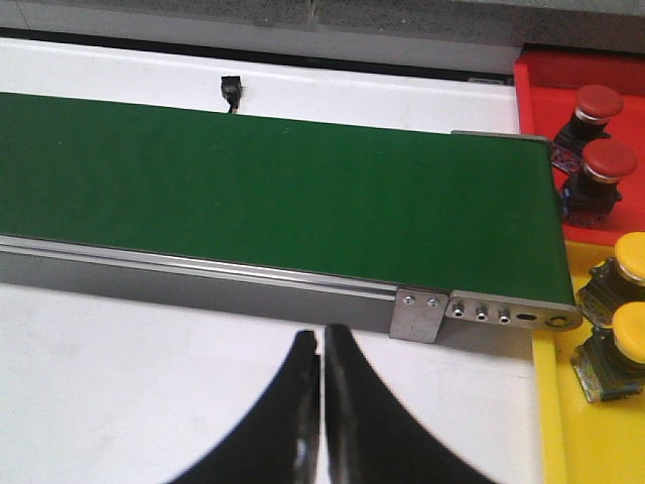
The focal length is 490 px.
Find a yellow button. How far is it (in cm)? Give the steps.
Location: (628, 322)
Endpoints: (628, 303), (628, 357)
Size in the image = 357 - 303 = 54 px
Real size ≈ 3.2 cm
Distance from the camera = focal length * real size / size in the image = 490 * 3.2 / 54 = 29.0 cm
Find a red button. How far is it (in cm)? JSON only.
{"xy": [610, 158], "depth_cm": 36.7}
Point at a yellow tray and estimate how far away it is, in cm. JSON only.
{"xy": [592, 441], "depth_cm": 32.1}
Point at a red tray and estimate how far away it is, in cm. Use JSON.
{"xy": [549, 78], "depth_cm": 53.2}
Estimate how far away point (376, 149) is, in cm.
39.1
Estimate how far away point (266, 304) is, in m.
0.365
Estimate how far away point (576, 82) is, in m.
0.530
